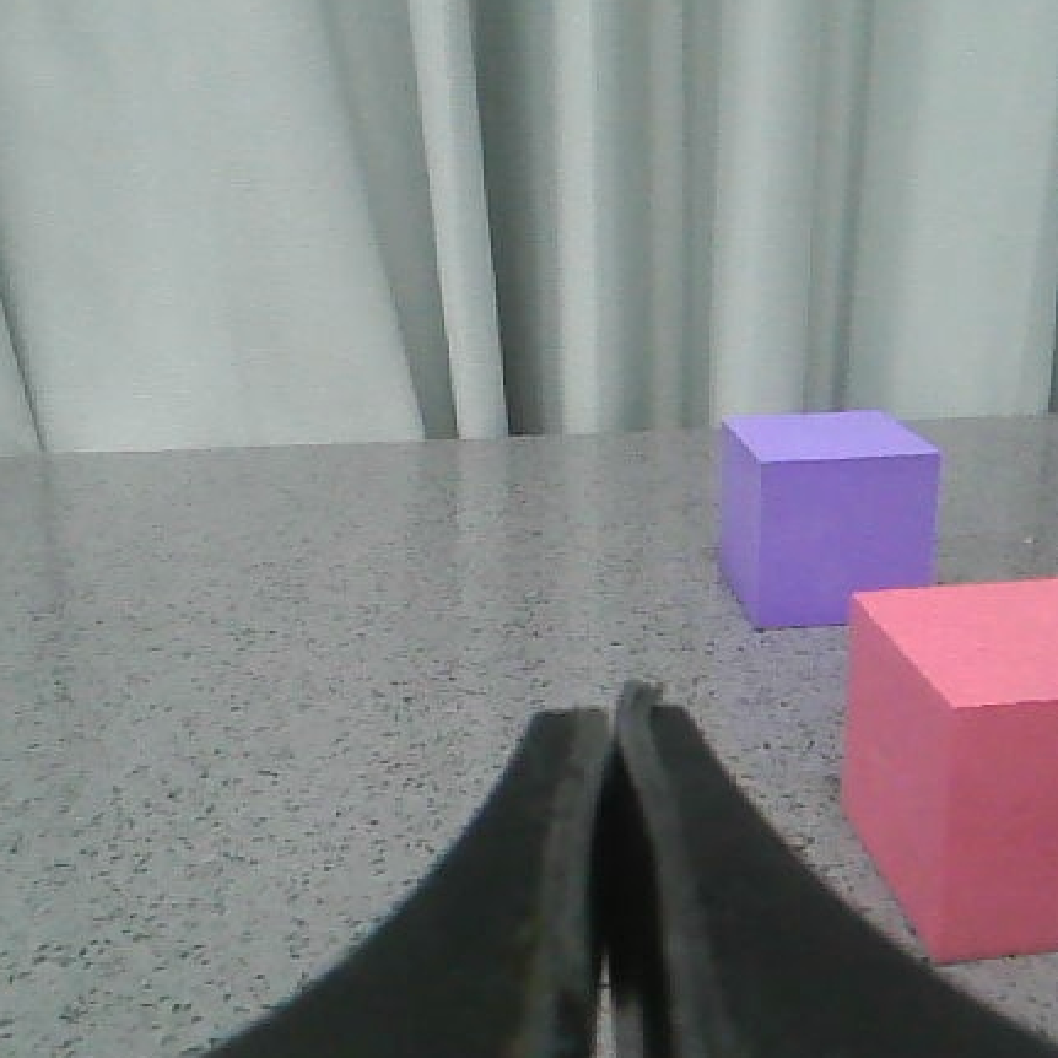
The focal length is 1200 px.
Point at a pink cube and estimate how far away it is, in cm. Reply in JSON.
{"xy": [1037, 740], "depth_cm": 23.5}
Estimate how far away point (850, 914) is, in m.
0.08
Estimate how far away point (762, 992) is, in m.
0.07
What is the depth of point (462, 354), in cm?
63.7
